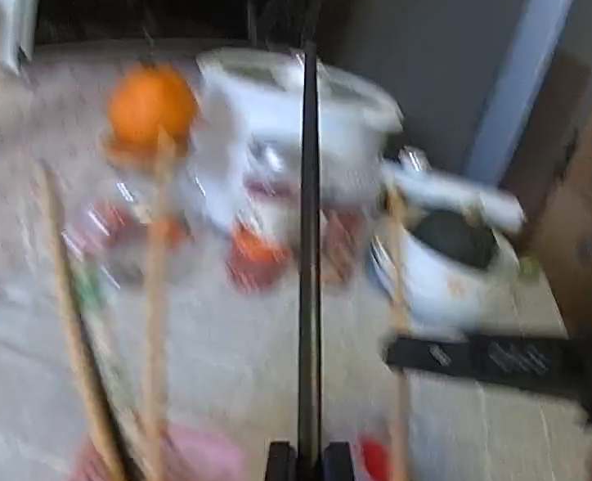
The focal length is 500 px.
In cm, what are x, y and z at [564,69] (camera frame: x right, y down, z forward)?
(62.8, -43.5, 103.7)

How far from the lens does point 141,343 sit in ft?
1.313

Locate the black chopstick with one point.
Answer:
(304, 341)

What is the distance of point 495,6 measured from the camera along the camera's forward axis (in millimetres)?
721

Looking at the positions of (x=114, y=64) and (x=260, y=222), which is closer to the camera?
(x=260, y=222)

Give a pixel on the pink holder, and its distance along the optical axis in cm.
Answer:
[198, 471], 22.4 cm

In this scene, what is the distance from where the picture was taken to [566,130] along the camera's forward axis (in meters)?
1.086

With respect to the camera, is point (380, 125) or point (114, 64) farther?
point (114, 64)

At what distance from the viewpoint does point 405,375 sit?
0.445 meters

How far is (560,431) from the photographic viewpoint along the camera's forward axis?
0.424 m

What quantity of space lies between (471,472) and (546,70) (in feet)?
2.083

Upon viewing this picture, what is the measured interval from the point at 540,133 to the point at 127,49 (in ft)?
3.171

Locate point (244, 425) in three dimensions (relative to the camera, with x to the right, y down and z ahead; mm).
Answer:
(-39, 135, 352)

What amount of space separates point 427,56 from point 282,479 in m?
0.860

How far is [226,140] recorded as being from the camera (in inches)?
20.59

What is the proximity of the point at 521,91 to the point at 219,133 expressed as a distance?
1.639 feet

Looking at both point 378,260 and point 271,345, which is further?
point 378,260

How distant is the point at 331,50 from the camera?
3.154 feet

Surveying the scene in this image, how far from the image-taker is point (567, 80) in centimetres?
104.5
